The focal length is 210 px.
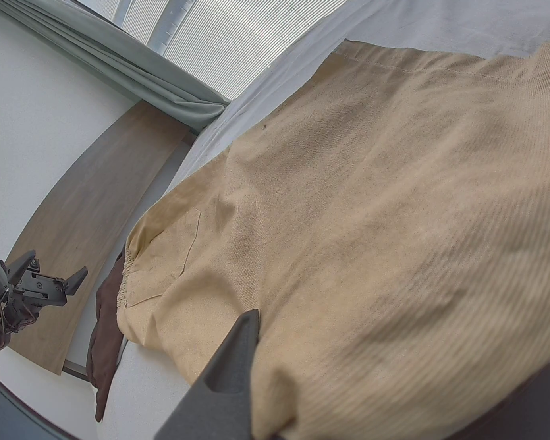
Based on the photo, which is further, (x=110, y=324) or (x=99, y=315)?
(x=99, y=315)

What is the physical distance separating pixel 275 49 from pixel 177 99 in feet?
2.043

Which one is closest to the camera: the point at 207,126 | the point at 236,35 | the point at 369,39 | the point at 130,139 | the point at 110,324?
the point at 369,39

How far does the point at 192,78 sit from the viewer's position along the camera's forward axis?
960mm

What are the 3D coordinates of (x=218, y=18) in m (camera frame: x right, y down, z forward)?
(-0.276, -1.027, 0.743)

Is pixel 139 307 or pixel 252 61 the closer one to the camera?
pixel 139 307

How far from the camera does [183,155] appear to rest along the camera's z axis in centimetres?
116.6

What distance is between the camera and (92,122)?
83.1 cm

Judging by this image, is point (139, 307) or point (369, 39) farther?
point (139, 307)

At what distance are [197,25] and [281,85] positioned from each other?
94.1cm

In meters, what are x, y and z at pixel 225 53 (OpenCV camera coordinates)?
(-0.260, -0.904, 0.898)

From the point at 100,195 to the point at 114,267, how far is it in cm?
57.2

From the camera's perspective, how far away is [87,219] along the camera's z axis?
699mm

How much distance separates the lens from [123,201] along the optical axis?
84.0 cm

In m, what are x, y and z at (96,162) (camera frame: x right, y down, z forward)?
(-0.887, -0.276, 0.782)

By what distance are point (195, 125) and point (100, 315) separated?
45.26 inches

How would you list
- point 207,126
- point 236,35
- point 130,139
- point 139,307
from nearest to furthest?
point 139,307 → point 236,35 → point 130,139 → point 207,126

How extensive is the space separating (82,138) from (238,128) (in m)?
1.027

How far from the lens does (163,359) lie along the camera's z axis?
17.8cm

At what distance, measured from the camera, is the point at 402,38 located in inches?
5.57

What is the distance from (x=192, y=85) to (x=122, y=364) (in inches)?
50.43

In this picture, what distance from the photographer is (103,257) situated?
70.9 cm

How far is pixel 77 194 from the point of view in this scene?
0.688 metres
